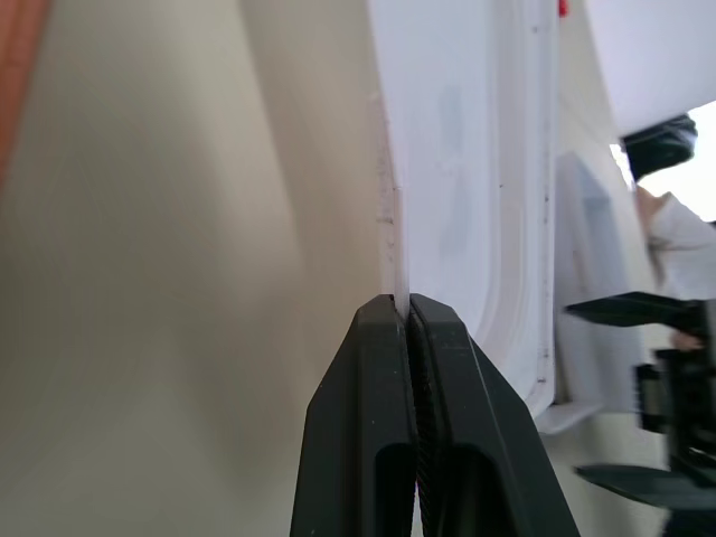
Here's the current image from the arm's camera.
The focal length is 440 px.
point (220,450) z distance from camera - 9.2cm
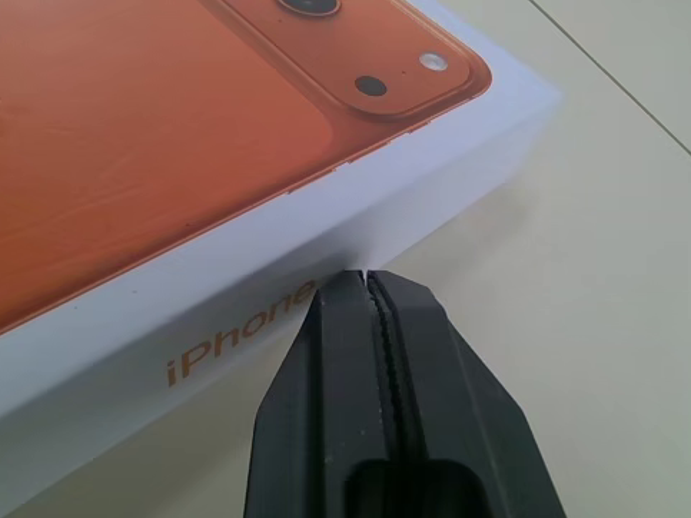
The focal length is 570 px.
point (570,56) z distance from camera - 23.2cm
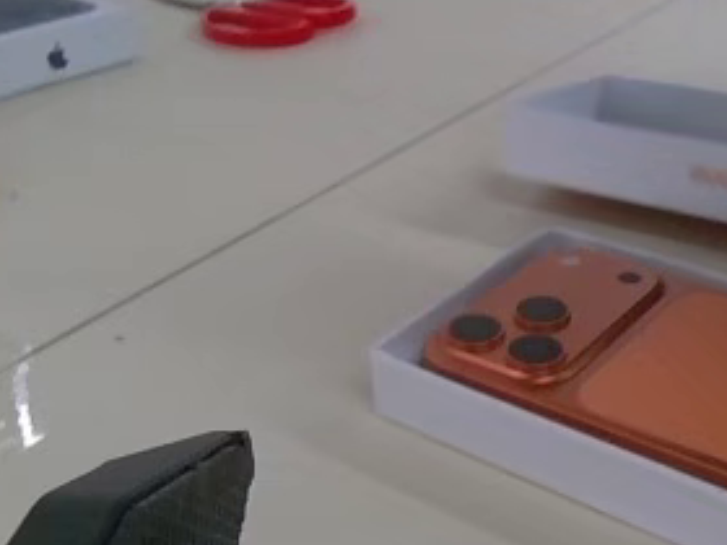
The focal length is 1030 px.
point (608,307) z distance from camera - 27.4cm
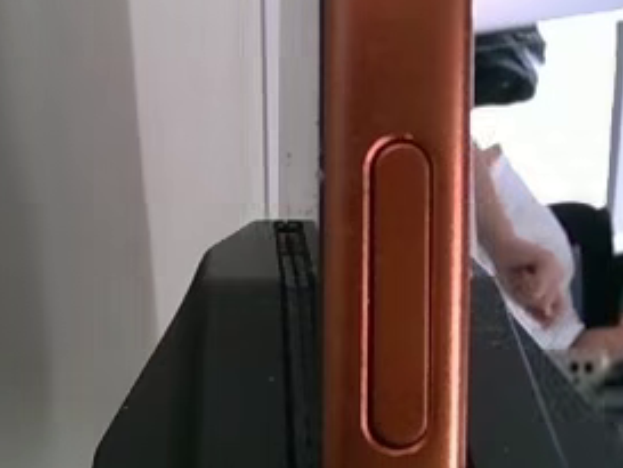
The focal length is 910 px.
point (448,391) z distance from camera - 6.1cm
